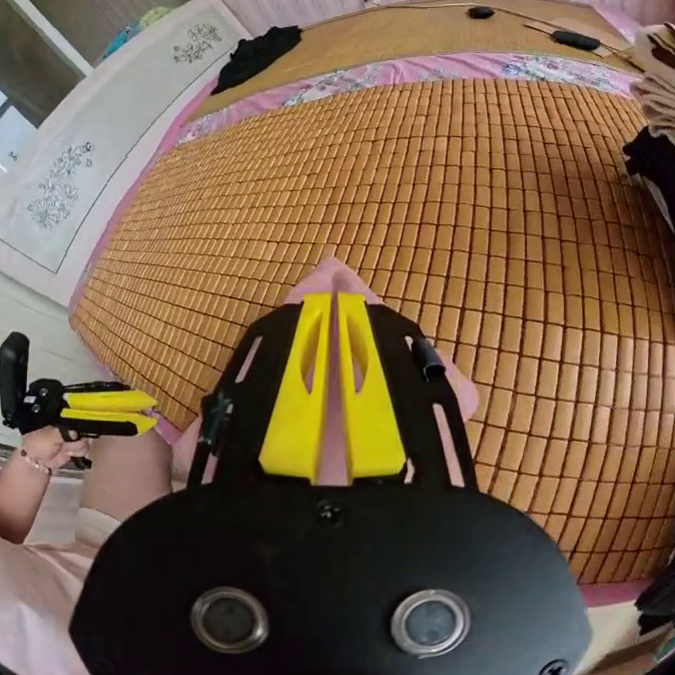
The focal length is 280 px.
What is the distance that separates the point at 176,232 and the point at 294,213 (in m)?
0.347

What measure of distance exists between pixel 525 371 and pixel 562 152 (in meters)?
0.334

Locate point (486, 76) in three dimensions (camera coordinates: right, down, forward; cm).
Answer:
(31.8, -52.3, 36.5)

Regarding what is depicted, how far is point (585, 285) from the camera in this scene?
23.4cm

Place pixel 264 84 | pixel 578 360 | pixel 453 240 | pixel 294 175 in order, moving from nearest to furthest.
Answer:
pixel 578 360 < pixel 453 240 < pixel 294 175 < pixel 264 84

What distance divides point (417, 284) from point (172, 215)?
2.164ft

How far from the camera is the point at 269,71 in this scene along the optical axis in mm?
771

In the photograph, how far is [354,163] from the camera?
421 millimetres

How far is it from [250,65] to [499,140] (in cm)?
122.0

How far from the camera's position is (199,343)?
430mm

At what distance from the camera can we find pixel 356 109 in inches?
18.42

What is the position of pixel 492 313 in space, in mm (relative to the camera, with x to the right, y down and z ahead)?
(165, -21, 272)

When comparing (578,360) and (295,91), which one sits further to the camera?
(295,91)

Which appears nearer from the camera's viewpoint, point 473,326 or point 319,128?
point 473,326

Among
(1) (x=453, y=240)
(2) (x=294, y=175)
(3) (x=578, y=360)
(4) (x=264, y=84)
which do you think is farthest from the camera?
(4) (x=264, y=84)

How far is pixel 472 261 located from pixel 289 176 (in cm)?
38.1

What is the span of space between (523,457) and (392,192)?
14.66 inches

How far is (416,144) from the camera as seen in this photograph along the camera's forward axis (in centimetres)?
37.7

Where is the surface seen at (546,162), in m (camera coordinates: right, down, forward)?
(0.304, -0.236, 0.282)

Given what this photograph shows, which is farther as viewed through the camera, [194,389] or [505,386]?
[194,389]

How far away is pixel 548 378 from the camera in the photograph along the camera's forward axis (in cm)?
23.3

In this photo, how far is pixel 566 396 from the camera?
8.71 inches

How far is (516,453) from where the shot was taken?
229mm
